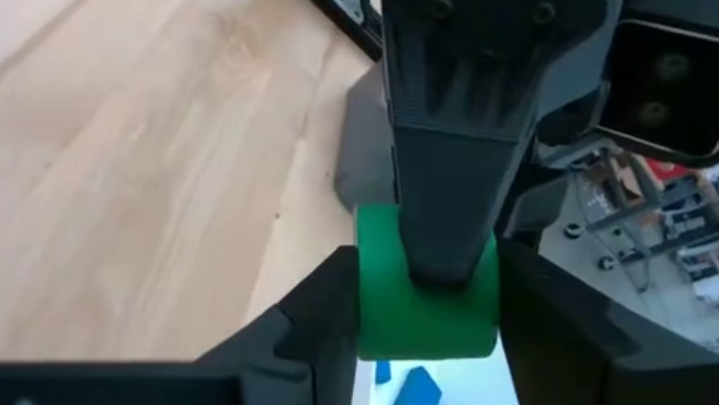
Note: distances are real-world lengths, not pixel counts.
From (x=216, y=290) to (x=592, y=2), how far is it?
0.271 metres

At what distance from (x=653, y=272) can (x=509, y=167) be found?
465.8cm

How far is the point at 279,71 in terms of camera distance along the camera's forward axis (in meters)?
0.465

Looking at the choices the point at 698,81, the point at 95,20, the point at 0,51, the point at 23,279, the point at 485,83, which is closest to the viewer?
the point at 485,83

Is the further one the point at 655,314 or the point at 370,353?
the point at 655,314

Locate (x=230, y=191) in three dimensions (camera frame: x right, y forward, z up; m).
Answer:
(-0.094, 0.356, 0.008)

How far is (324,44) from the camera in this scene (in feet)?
1.808

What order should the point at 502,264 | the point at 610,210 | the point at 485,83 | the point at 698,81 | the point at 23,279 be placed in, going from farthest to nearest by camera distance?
1. the point at 610,210
2. the point at 23,279
3. the point at 698,81
4. the point at 485,83
5. the point at 502,264

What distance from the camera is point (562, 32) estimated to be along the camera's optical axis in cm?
11.4

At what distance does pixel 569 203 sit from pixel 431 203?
391.5cm

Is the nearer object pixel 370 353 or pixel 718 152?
pixel 370 353

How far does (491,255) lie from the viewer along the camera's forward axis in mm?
102

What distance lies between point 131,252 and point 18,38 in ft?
0.482

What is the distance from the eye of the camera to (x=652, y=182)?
9.224 feet

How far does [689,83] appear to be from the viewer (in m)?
0.151

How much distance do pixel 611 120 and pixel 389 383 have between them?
281mm

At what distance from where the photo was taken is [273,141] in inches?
16.27

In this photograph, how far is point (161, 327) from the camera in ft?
0.913

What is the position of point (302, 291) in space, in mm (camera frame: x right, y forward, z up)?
(-9, 79, -14)

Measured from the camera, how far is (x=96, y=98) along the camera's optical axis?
31.0cm

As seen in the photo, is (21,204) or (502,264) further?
(21,204)

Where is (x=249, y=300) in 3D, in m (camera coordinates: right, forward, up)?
(-0.073, 0.328, -0.065)

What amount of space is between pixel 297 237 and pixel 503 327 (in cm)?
30.2
